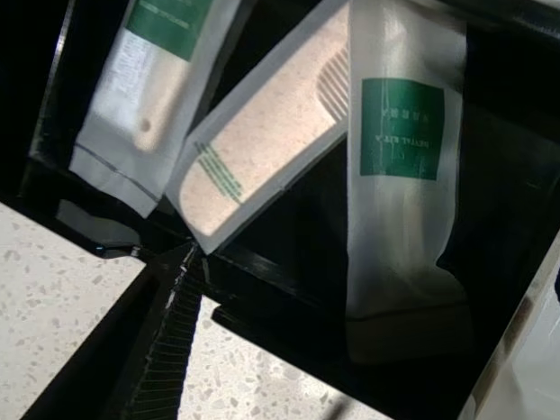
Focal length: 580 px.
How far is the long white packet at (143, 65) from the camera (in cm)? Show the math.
Actual size ≈ 3.7 cm
Endpoints: (110, 52), (203, 90)
Size in the image = sqrt((203 - 110)^2 + (90 - 52)^2) = 100 px
Depth = focal length * actual size / size in the image = 580 * 3.7 / 100 = 21.5 cm
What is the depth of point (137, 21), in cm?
20.4
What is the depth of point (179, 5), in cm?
20.0
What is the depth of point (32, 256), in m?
0.270
